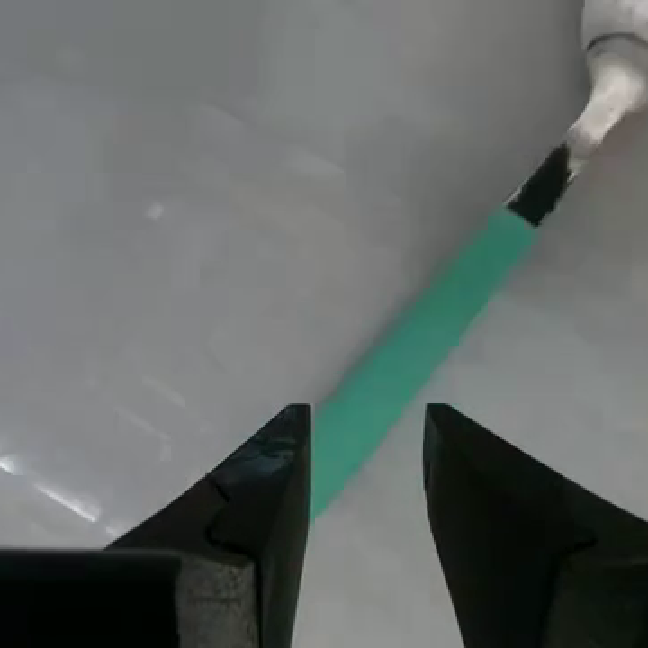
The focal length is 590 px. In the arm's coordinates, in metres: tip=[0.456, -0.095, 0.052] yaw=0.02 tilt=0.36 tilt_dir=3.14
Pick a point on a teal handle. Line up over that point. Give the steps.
Teal handle: pixel (357, 414)
Where the gripper would land: (419, 353)
Offset right in the picture ~ -0.016 m
Offset up in the picture ~ -0.022 m
Picture right, in the arm's axes = (cos(yaw), sin(yaw)) = (cos(0.02), sin(0.02)) = (1.000, 0.020)
Picture up, in the arm's axes = (-sin(yaw), cos(yaw)) = (-0.020, 1.000)
Move = offset right * picture right + offset up * picture up = -0.016 * (1.000, 0.020) + (-0.022) * (-0.020, 1.000) = (-0.016, -0.022) m
Goal = tip + move = (0.456, -0.095) + (-0.016, -0.022) = (0.440, -0.117) m
Length of the move = sqrt((-0.016)**2 + (-0.022)**2) = 0.027 m
Already lined up (within 0.02 m)? 0.027 >= 0.02, so no
